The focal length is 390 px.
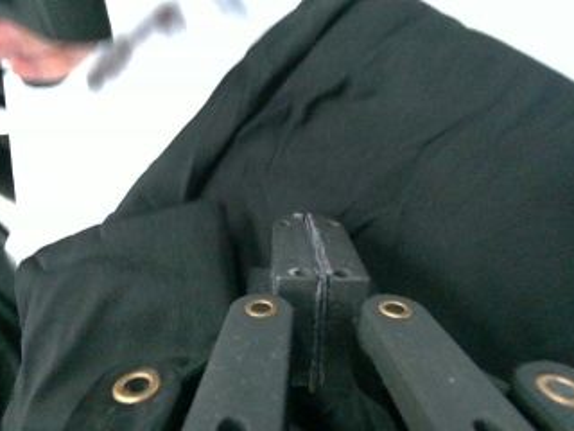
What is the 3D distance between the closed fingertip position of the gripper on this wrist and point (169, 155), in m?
0.080

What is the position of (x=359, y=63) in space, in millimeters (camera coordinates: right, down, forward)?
(25, -52, 135)

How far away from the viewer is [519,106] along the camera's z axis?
0.373ft

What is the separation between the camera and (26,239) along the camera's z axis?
0.200m

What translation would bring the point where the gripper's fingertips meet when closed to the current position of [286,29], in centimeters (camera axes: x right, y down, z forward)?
(-0.3, -7.6, 3.3)

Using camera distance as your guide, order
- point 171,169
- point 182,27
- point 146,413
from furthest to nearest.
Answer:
point 182,27 > point 171,169 > point 146,413

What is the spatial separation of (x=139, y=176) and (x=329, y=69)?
0.093m

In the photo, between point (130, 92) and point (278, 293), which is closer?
point (278, 293)

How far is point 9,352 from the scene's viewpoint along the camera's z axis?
0.854ft

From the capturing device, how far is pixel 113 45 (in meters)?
0.210

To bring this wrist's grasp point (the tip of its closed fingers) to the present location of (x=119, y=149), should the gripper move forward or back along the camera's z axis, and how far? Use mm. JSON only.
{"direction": "forward", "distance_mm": 71}

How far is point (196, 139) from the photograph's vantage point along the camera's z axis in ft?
0.523

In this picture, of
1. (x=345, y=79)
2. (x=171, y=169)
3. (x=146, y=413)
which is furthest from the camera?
(x=171, y=169)

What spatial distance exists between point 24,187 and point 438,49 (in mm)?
220

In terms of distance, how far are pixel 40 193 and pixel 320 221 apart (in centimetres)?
17.6

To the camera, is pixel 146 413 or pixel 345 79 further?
pixel 345 79

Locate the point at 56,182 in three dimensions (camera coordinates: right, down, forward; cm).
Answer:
(-12.3, -1.8, 20.1)

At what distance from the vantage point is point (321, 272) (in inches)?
3.04

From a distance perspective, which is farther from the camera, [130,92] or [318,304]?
[130,92]

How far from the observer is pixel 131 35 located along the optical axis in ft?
0.674

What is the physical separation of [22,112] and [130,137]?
11.2 centimetres

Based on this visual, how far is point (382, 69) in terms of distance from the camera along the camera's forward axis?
13.3cm

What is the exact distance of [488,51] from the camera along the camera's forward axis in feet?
0.395

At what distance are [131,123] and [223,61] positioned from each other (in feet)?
0.180

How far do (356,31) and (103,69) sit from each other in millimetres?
146

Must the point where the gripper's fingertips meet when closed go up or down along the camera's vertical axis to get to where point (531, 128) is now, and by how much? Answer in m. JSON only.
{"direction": "up", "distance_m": 0.031}

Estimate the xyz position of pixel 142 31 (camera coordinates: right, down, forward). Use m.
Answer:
(-0.077, -0.098, 0.202)
